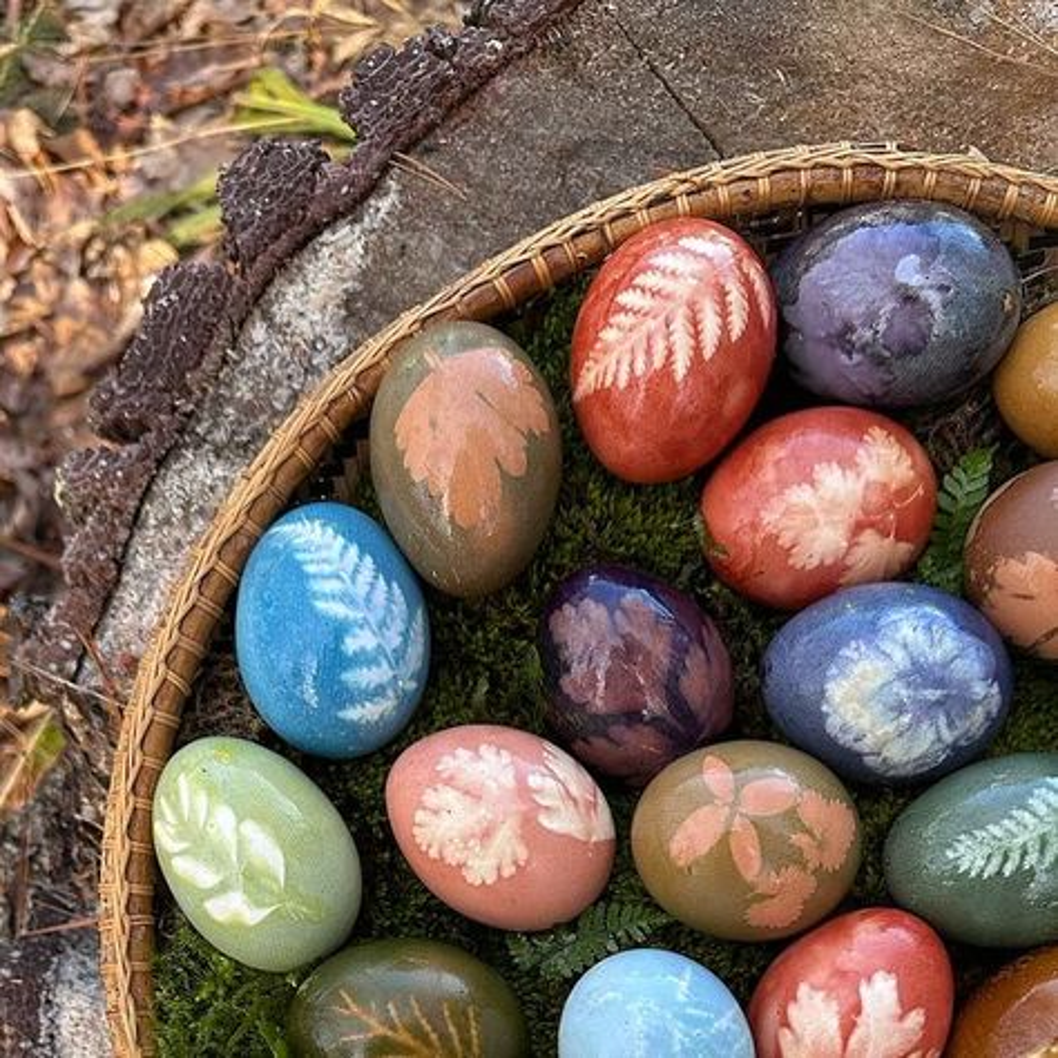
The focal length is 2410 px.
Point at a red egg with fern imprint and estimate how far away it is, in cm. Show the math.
Pixel: (672, 349)
Endpoints: (630, 481), (713, 224)
Apparent size = √((713 - 630)² + (481 - 224)²) = 270 px
Actual size ≈ 5.8 cm
Distance from the camera = focal length · actual size / apparent size = 2410 · 5.8 / 270 = 51.8 cm
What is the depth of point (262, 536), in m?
0.530
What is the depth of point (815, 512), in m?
0.520
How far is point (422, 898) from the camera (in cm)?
53.6
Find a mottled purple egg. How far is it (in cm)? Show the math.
Pixel: (896, 304)
Endpoints: (782, 315), (1018, 289)
Apparent size = √((1018 - 782)² + (315 - 289)²) = 237 px
Actual size ≈ 5.2 cm
Distance from the camera = focal length · actual size / apparent size = 2410 · 5.2 / 237 = 52.9 cm
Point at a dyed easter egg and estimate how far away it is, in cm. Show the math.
Pixel: (465, 456)
Endpoints: (456, 324), (476, 594)
Apparent size = √((476 - 456)² + (594 - 324)²) = 271 px
Actual size ≈ 5.8 cm
Distance from the camera = focal length · actual size / apparent size = 2410 · 5.8 / 271 = 51.6 cm
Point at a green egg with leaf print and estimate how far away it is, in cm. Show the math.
Pixel: (255, 853)
Endpoints: (184, 748), (324, 954)
Apparent size = √((324 - 184)² + (954 - 748)²) = 249 px
Actual size ≈ 5.3 cm
Distance from the camera = focal length · actual size / apparent size = 2410 · 5.3 / 249 = 51.3 cm
